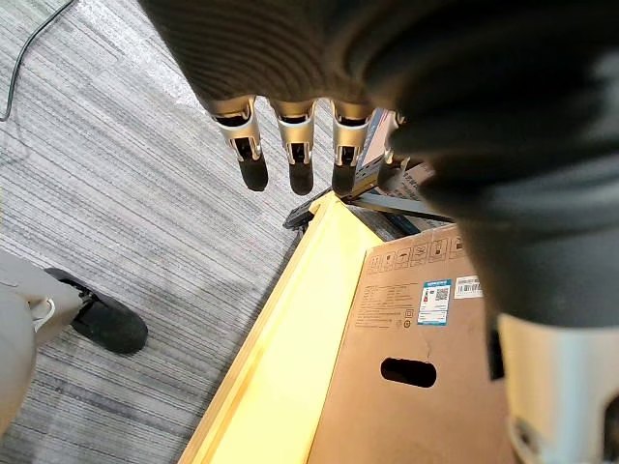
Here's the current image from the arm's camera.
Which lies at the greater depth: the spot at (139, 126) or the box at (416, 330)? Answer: The spot at (139, 126)
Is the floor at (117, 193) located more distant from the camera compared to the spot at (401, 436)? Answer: Yes
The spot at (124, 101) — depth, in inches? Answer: 21.7 inches
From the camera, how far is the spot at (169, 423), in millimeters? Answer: 479 millimeters
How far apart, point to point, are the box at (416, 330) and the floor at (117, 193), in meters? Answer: 0.535 meters
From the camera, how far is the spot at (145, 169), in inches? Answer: 21.6 inches
